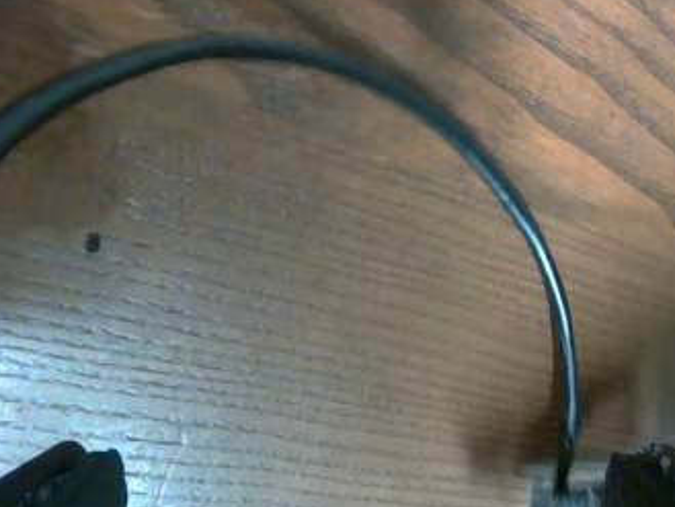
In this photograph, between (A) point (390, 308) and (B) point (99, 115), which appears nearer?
(B) point (99, 115)

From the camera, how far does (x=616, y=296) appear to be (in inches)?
7.91

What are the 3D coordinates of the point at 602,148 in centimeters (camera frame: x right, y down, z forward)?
(7.4, -2.9, 18.1)

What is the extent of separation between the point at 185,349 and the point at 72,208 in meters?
0.04

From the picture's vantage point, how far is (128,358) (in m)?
0.15

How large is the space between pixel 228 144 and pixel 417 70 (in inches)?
1.85

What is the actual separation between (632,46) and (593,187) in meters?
0.04

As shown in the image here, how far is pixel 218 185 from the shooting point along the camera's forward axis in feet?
0.47

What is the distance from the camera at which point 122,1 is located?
4.95 inches

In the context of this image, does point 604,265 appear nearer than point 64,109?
No

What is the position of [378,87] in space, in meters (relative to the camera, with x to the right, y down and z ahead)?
(0.009, -0.038, 0.151)

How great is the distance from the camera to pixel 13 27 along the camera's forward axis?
12.0 centimetres

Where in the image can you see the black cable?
[220, 50]

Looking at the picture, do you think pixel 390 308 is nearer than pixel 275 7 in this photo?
No

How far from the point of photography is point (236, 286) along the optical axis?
5.98 inches

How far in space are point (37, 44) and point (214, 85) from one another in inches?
1.29

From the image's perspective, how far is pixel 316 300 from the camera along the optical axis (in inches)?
6.34

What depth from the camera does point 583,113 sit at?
0.17 m
